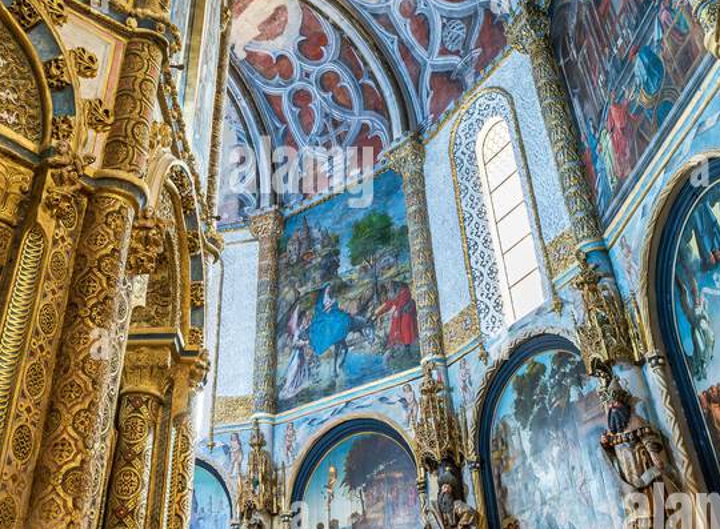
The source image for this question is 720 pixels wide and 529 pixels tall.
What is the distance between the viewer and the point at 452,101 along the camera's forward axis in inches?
669

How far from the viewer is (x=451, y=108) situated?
55.3ft

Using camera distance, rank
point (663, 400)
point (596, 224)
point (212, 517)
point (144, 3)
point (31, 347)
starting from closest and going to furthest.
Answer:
point (31, 347) < point (144, 3) < point (663, 400) < point (596, 224) < point (212, 517)

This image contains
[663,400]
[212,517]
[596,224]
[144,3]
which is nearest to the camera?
[144,3]

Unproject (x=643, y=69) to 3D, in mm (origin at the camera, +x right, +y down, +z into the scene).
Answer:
(3968, -2777, 11280)

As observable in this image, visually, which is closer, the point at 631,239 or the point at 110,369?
the point at 110,369

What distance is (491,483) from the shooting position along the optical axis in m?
12.6

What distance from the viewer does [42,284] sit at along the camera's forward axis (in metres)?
4.93

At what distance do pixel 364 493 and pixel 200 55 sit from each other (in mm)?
8188

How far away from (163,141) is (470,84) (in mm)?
11125

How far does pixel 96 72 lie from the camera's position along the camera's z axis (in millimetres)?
6072

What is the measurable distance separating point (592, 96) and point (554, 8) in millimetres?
2481

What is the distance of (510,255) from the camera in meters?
14.2

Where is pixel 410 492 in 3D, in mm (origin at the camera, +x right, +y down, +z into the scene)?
(785, 3826, 13379)

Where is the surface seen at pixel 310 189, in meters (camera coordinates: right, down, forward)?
(-1.25, -1.78, 18.31)

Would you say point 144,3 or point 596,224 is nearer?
point 144,3

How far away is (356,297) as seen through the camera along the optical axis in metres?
16.3

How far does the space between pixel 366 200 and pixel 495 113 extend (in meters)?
3.51

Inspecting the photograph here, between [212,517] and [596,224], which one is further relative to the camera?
[212,517]

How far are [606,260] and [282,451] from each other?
7.05 meters

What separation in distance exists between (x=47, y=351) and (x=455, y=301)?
34.9 feet

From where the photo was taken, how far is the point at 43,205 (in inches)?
204

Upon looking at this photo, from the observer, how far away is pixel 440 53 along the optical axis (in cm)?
1726
